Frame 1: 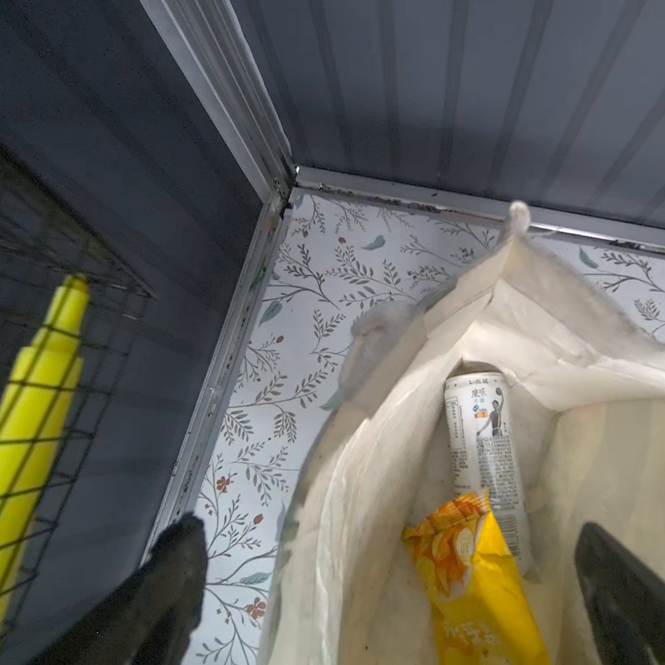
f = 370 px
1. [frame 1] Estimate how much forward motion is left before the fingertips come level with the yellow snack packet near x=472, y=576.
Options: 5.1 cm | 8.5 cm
8.5 cm
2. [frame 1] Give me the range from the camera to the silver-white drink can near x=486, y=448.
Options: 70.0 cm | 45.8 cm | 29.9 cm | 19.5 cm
29.9 cm
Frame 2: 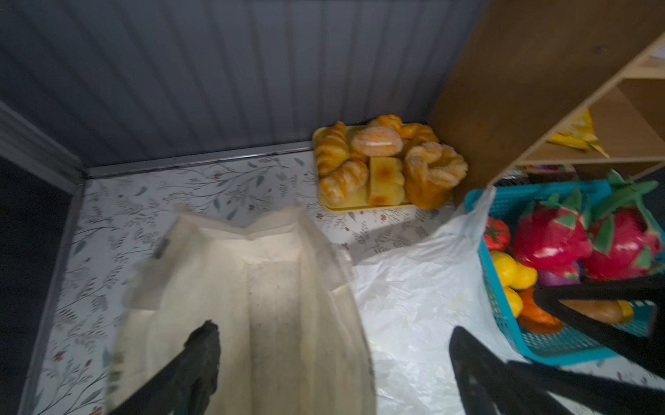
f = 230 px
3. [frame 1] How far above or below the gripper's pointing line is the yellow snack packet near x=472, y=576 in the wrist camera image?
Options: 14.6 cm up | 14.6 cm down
14.6 cm down
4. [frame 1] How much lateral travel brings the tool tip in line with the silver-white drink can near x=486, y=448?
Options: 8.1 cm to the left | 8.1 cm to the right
8.1 cm to the right
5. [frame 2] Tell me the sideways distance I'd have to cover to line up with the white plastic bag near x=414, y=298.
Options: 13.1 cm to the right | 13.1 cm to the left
13.1 cm to the right
